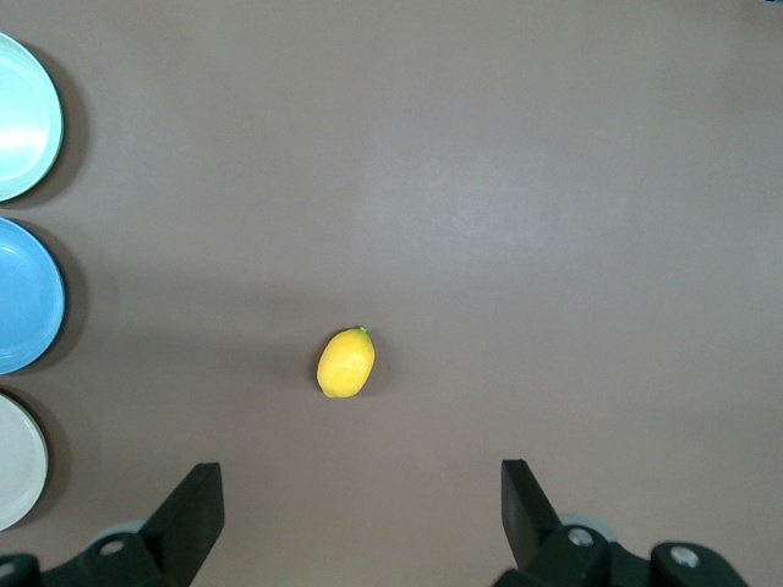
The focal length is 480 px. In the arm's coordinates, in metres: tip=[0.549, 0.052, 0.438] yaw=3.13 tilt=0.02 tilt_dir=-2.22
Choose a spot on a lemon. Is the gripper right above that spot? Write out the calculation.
Lemon: pixel (346, 361)
Spot straight below the gripper: (378, 307)
Gap right in the picture ≈ -0.035 m
Gap up in the picture ≈ -0.050 m
Picture right, in the arm's axes = (cos(yaw), sin(yaw)) = (cos(3.13), sin(3.13)) = (-1.000, 0.012)
Picture up, in the arm's axes = (-sin(yaw), cos(yaw)) = (-0.012, -1.000)
Move = gap right · picture right + gap up · picture up = -0.035 · (-1.000, 0.012) + (-0.050) · (-0.012, -1.000) = (0.036, 0.050) m
Target = tip + move = (0.549, 0.052) + (0.036, 0.050) = (0.585, 0.102) m
Length of the move = √(0.036² + 0.050²) = 0.062 m
Lined up (within 0.02 m)? 0.062 ≥ 0.02, so no
